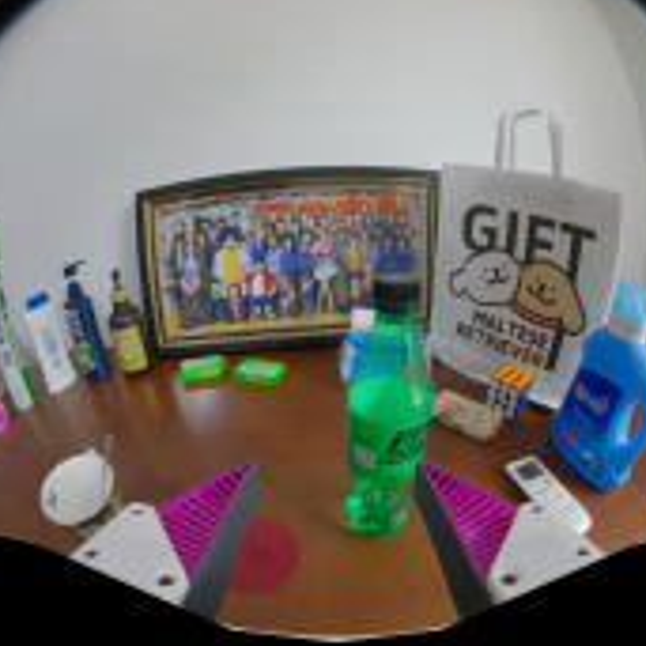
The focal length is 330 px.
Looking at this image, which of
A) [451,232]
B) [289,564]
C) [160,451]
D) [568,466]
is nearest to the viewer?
[289,564]

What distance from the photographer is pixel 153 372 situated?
595mm

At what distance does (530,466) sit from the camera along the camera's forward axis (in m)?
0.309

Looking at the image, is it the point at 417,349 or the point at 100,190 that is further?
the point at 100,190

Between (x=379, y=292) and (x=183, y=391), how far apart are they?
454mm

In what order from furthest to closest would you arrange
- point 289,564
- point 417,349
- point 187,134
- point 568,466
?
point 187,134
point 568,466
point 289,564
point 417,349

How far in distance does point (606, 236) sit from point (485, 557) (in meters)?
0.428

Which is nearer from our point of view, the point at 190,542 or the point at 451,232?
the point at 190,542

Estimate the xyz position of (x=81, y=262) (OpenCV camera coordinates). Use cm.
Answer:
(-47.3, -12.6, 50.6)

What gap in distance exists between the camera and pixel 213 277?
0.618 metres

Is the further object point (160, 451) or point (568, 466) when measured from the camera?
point (160, 451)

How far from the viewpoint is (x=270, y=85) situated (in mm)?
560

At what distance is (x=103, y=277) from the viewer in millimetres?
652

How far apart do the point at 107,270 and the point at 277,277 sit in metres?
0.422

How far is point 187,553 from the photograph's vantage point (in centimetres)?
7.5

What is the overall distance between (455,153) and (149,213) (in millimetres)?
680

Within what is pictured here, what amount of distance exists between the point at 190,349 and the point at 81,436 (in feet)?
0.961

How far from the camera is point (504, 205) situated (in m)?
0.413

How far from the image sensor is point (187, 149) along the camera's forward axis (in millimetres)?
587

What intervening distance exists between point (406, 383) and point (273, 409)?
0.318 m

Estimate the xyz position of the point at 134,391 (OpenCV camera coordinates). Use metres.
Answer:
(-0.350, 0.119, 0.529)

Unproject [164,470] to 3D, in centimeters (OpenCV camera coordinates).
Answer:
(-20.6, 18.4, 35.7)

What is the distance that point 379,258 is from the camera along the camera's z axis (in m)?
0.640
